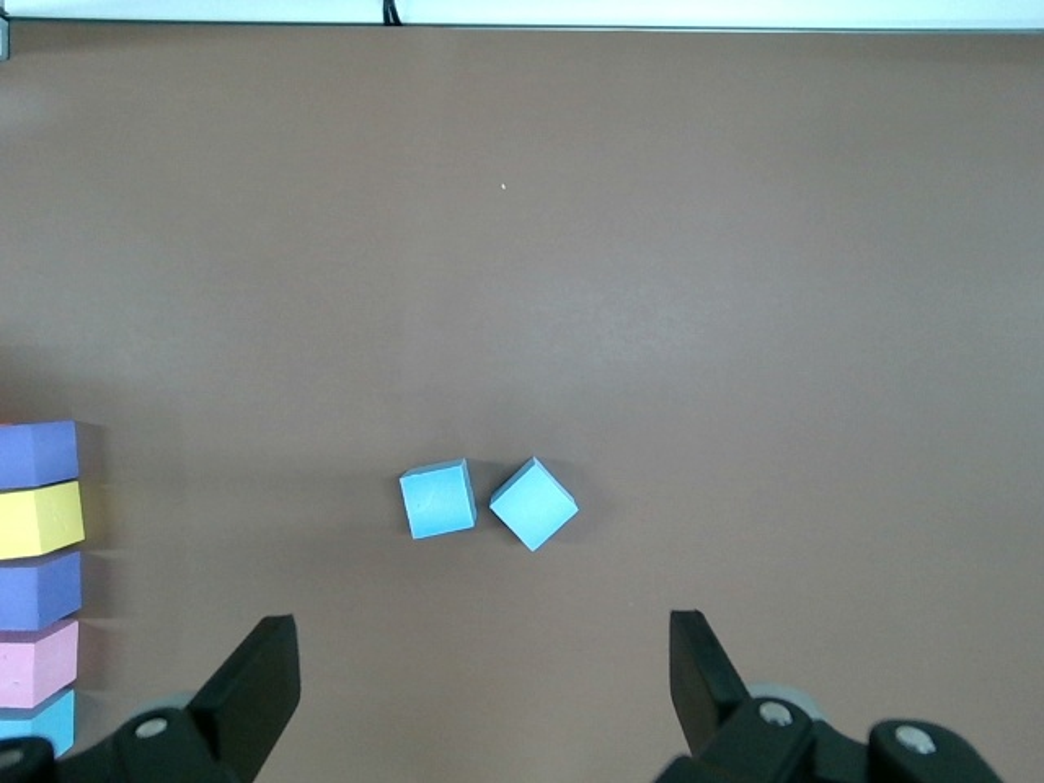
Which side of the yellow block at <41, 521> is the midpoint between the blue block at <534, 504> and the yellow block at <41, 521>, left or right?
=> right
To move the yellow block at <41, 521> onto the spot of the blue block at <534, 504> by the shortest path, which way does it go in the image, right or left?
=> right
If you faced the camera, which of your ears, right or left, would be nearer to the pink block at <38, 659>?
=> right
